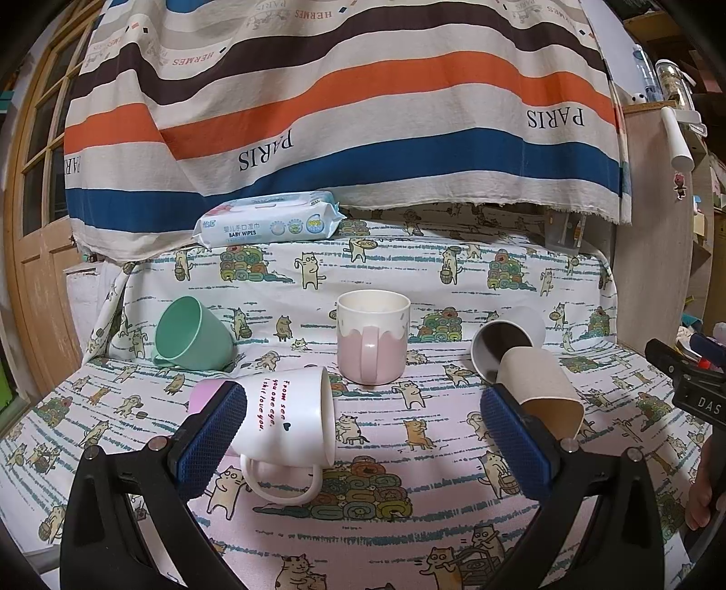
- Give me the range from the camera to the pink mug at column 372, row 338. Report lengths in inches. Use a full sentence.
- The pink mug at column 372, row 338 lies at roughly 11.0 in from the camera.
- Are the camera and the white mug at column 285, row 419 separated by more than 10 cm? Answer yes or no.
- Yes.
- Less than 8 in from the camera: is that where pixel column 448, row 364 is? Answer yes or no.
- No.
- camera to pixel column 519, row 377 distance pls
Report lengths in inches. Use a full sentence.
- From where the picture was taken, pixel column 519, row 377 is about 8.2 in away.
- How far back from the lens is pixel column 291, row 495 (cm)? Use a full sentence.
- In camera coordinates, pixel column 291, row 495 has a depth of 16.4 cm.
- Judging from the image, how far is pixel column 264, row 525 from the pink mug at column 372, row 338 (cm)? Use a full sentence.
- Measured in 3D, the distance from pixel column 264, row 525 to the pink mug at column 372, row 338 is 19.9 cm.
